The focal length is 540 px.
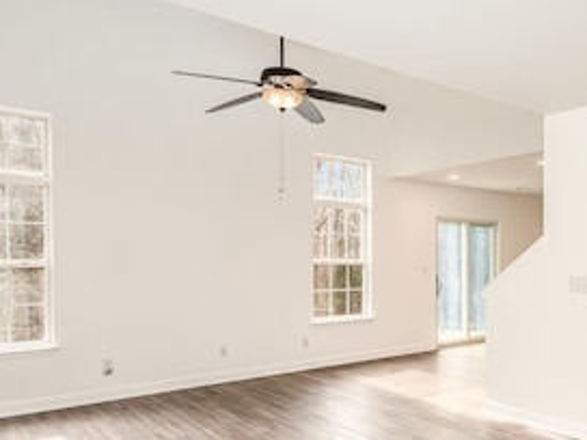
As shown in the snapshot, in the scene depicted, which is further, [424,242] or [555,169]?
[424,242]

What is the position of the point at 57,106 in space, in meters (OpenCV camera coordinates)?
(-2.01, -0.99, 5.76)

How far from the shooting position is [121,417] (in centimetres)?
515

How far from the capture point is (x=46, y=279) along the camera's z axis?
5705 mm

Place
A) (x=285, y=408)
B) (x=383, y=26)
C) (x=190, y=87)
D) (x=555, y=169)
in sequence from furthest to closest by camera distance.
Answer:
(x=190, y=87) > (x=285, y=408) > (x=555, y=169) > (x=383, y=26)

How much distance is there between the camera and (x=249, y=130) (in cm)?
666

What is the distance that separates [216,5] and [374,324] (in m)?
5.38

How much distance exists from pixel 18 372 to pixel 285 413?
7.79 feet

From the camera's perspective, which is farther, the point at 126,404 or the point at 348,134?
the point at 348,134

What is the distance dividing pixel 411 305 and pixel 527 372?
11.7 feet

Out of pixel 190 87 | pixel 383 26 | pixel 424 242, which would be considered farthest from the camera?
pixel 424 242

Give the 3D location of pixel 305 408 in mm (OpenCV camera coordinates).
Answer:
(155, 1779, 5070)

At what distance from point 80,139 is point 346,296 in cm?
353

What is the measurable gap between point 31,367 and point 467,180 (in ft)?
18.3

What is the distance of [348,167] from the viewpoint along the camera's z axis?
750 centimetres

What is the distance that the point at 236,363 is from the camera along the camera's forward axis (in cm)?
644

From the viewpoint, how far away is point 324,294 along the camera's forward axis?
7192mm

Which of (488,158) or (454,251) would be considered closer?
(488,158)

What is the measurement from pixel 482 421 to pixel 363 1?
344cm

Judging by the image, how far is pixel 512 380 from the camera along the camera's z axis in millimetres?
4323

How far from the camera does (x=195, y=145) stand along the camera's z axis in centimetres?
634

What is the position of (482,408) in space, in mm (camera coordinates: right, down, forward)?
(1750, 1753, 4630)

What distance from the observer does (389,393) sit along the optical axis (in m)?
5.46
